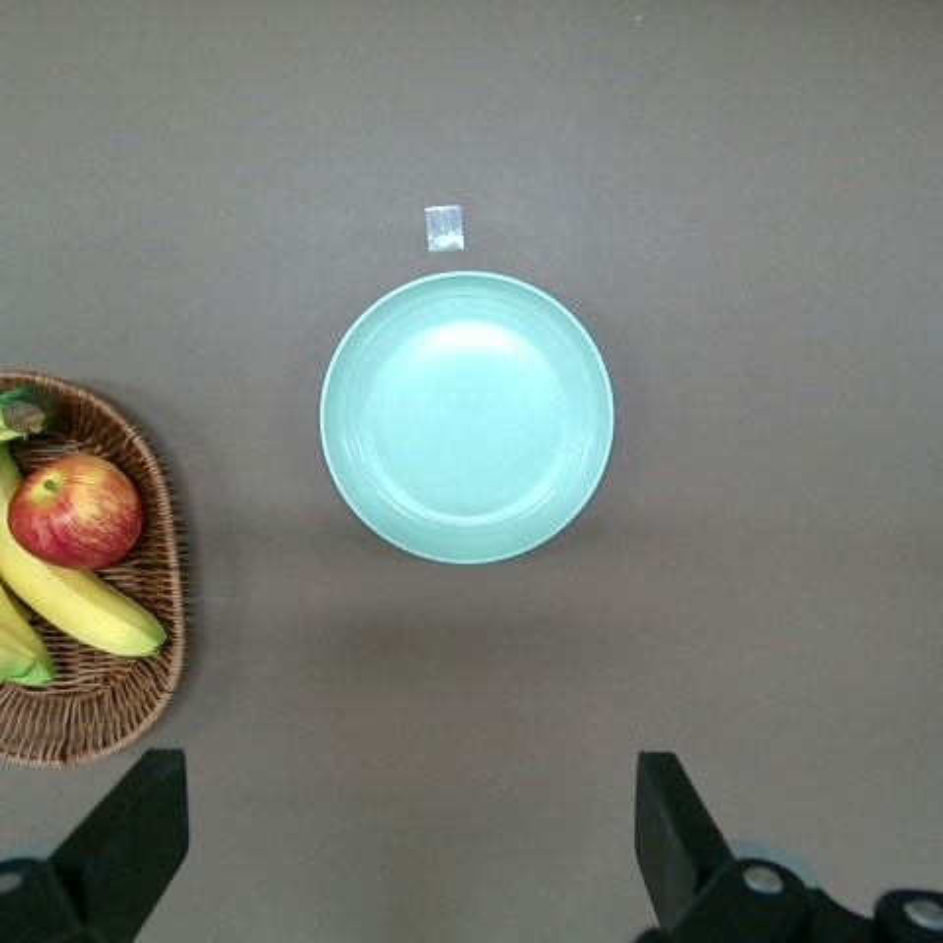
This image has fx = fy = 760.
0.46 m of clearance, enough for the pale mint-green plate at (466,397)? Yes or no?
Yes
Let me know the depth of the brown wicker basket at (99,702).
55.3 cm
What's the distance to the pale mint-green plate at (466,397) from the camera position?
53.0 cm
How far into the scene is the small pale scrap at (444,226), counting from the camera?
51.8 cm
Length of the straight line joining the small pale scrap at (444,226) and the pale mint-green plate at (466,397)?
11.7 cm
